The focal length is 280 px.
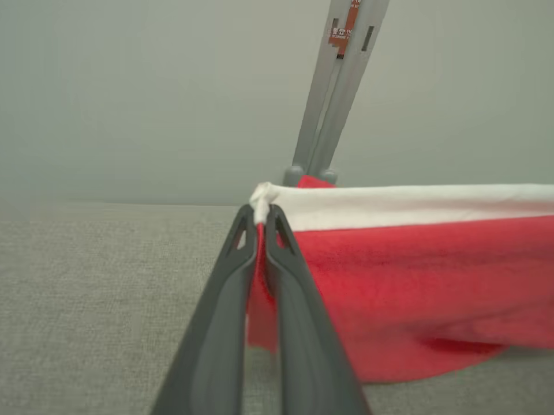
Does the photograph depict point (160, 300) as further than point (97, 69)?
No

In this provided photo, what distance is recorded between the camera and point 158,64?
0.406m

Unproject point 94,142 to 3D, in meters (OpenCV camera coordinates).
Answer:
(-0.327, -0.117, 0.472)

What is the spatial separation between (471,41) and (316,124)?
26.5 cm

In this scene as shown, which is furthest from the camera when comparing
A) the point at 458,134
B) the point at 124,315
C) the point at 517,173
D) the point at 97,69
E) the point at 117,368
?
the point at 517,173

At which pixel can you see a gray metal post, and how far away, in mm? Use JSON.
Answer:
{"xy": [337, 86], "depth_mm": 472}

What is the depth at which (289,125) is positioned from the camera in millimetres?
511

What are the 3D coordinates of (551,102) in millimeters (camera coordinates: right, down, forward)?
(514, -196, 543)

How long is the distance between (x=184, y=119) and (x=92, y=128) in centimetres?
16.2

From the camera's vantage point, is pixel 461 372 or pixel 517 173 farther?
pixel 517 173

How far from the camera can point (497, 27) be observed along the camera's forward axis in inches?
17.15

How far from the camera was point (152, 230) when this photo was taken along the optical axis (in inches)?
8.93

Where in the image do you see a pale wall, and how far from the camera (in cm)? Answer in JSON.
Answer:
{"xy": [56, 86], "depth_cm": 40.0}

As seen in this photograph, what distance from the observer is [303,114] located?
0.499 metres

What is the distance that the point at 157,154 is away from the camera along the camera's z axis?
50.9 centimetres

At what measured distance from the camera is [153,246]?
0.213 metres

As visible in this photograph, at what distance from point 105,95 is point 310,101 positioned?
34.0 centimetres

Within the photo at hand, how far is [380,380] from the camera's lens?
172mm

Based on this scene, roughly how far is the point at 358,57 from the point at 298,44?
0.099 meters

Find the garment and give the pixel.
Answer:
(431, 276)
